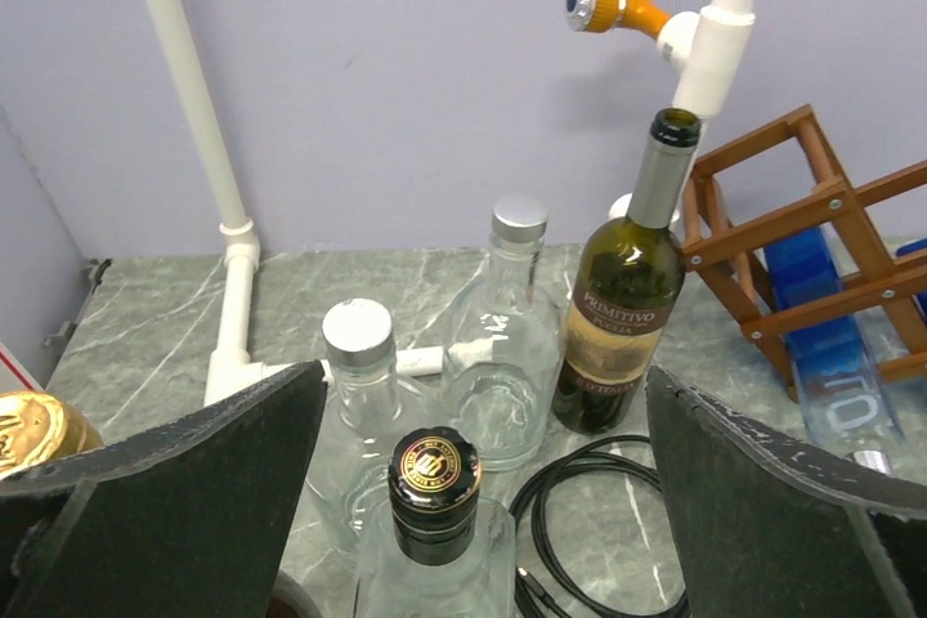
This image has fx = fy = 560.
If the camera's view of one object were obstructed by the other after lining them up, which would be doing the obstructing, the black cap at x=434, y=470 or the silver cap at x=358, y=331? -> the black cap
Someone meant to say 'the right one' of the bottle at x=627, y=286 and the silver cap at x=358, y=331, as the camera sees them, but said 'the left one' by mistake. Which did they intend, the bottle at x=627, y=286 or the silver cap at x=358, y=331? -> the bottle
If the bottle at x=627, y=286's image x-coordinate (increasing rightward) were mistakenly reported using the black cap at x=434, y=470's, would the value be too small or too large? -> too small
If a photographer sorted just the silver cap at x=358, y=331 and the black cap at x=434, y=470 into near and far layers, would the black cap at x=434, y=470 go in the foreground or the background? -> the foreground
